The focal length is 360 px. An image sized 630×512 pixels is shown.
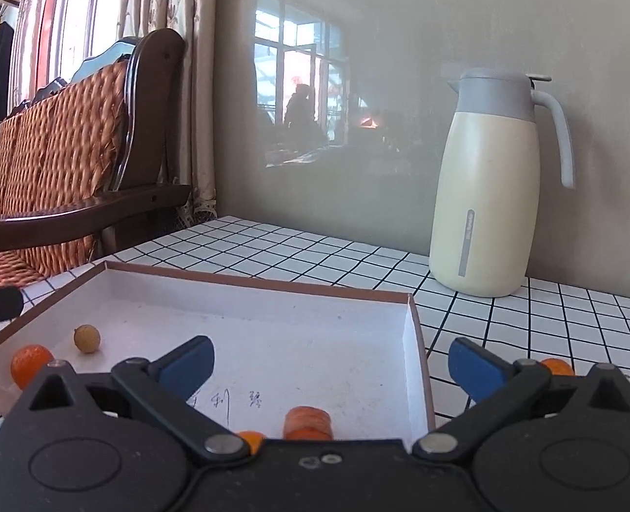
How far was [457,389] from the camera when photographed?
26.2cm

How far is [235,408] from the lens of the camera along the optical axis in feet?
0.788

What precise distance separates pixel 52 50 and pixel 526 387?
7.516ft

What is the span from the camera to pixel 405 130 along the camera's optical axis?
54.1 cm

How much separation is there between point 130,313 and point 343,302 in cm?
22.4

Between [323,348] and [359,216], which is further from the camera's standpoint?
[359,216]

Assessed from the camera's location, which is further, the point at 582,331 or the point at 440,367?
the point at 582,331

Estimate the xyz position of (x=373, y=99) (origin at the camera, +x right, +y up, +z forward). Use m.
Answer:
(0.093, 0.256, 0.553)

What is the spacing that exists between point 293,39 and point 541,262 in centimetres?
57.5

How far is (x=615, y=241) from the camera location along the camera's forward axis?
1.332 ft

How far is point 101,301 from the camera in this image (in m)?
0.351

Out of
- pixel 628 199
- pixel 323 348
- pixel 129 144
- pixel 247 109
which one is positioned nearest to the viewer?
pixel 323 348

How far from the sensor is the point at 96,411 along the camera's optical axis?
0.060 m

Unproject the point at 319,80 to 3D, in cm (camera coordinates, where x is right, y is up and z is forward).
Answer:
(0.5, 30.8, 59.1)

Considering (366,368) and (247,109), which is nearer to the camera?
(366,368)

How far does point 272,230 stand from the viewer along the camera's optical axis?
0.648 meters

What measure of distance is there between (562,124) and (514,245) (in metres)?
0.155

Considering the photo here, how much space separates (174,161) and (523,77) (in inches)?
26.48

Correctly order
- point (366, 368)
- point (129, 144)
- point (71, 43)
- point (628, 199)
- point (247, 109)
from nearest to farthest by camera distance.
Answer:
1. point (366, 368)
2. point (628, 199)
3. point (129, 144)
4. point (247, 109)
5. point (71, 43)

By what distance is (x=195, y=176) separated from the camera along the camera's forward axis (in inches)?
29.06

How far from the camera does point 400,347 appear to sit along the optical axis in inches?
12.17

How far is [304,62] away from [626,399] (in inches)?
26.21

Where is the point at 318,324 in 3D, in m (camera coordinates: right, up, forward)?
(0.003, -0.064, 0.338)
